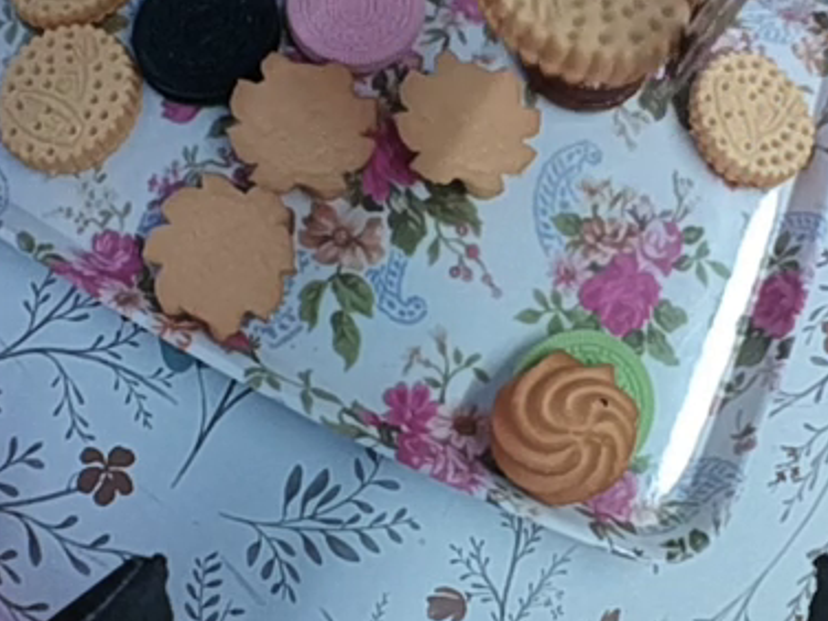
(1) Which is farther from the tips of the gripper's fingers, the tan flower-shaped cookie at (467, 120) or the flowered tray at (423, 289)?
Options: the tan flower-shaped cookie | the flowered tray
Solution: the tan flower-shaped cookie
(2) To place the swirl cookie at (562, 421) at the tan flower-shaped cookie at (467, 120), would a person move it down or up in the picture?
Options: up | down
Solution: up
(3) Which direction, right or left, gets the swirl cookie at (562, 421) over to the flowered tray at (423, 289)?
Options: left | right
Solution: left
